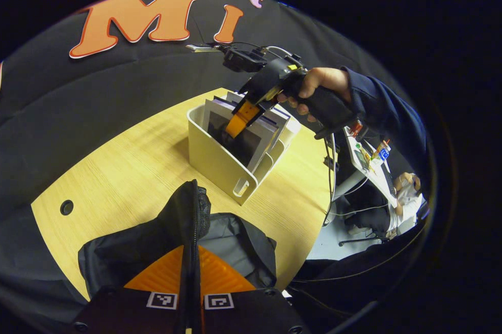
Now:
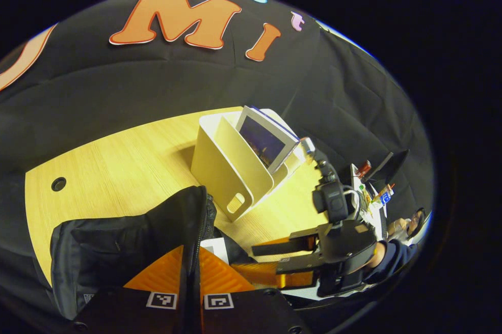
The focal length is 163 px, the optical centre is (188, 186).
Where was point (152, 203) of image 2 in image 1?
[161, 205]
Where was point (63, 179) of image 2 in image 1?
[69, 201]
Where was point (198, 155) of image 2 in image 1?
[193, 146]
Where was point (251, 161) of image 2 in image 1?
hidden
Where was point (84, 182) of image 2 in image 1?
[90, 199]
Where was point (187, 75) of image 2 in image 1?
[159, 71]
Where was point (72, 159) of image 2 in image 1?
[72, 179]
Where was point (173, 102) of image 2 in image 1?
[153, 100]
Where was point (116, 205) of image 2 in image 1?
[129, 213]
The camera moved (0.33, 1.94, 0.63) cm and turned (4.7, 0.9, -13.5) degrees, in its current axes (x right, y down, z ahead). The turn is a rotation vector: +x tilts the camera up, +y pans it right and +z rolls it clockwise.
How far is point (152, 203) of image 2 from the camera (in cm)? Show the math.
Same point in image 1: (161, 205)
Lens distortion: small
With the camera's turn undone = (161, 205) rotated by (-4.7, -0.9, 13.5) degrees = (153, 211)
Parallax in y = 211 − 203 = 8 px, too small to triangulate
Depth ≈ 42.4 cm
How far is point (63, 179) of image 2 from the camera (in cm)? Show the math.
Same point in image 1: (69, 201)
Lens distortion: too large to triangulate
Depth ≈ 42.5 cm
